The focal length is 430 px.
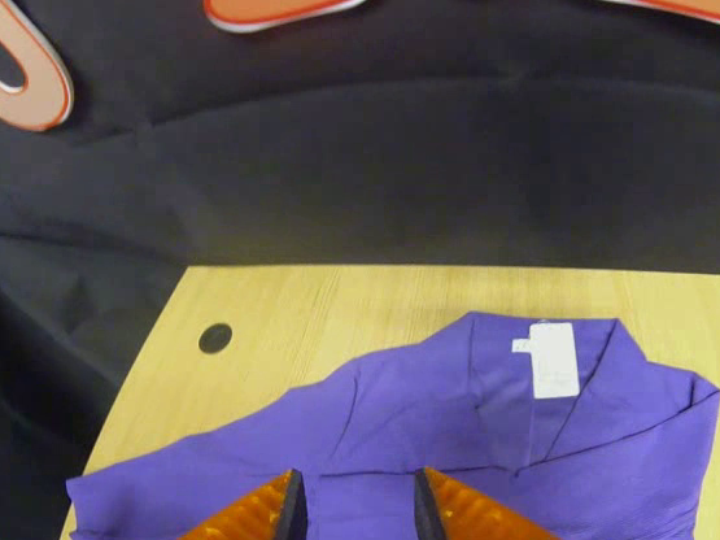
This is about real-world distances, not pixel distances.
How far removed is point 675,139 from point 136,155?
0.487 m

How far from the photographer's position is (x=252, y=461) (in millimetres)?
383

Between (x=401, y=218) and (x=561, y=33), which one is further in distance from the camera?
(x=401, y=218)

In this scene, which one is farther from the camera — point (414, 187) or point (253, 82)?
point (414, 187)

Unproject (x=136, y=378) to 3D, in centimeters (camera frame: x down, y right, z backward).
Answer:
(17.0, -32.0, -51.6)

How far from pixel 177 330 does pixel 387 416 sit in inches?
14.05

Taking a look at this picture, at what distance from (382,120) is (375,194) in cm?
10.3

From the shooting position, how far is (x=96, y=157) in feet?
1.216

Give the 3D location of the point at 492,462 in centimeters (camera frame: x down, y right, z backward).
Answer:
(18.7, 11.8, -31.4)

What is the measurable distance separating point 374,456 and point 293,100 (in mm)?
347

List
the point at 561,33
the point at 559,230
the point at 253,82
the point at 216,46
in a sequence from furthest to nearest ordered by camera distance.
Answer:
the point at 559,230 > the point at 253,82 > the point at 216,46 > the point at 561,33

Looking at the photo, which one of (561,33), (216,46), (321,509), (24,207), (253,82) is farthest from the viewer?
(24,207)

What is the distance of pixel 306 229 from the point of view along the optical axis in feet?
1.550

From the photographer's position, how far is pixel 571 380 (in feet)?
1.186

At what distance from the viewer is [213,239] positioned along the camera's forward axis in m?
0.513

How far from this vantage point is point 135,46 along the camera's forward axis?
0.799 feet

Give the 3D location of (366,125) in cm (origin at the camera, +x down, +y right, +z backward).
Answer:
(-12.9, 0.6, -30.9)

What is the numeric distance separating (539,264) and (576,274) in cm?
5.2

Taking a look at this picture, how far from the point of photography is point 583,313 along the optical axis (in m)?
0.428

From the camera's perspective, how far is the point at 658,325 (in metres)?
0.386

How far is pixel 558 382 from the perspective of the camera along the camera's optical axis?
0.365 metres

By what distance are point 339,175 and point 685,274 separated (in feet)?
1.479

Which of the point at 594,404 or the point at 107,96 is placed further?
the point at 594,404
